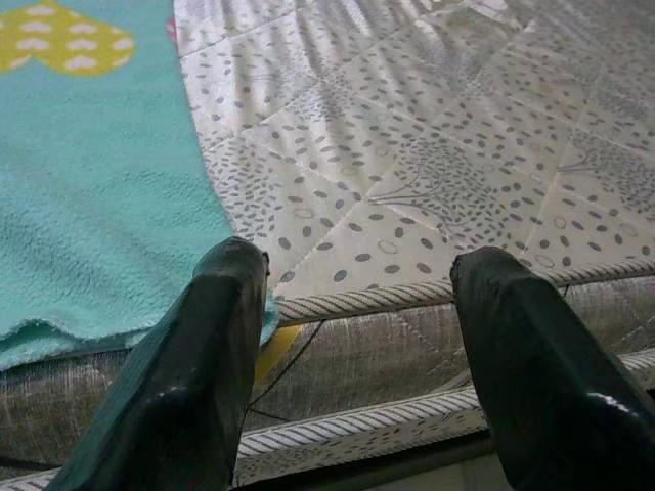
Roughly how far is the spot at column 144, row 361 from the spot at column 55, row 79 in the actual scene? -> 29.7 cm
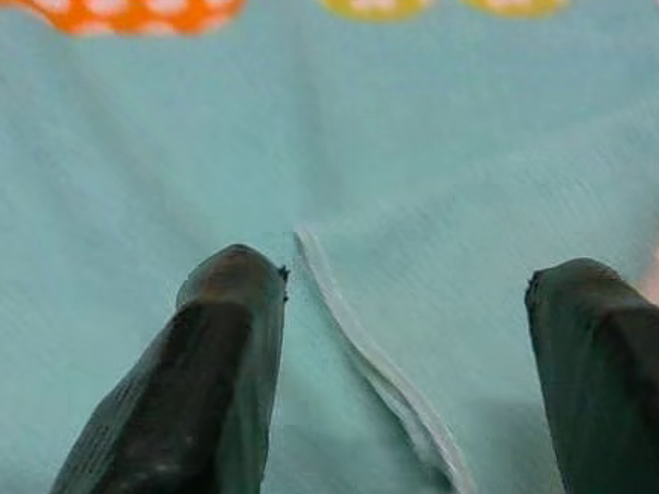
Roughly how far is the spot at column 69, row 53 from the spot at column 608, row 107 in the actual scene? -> 21.6 cm
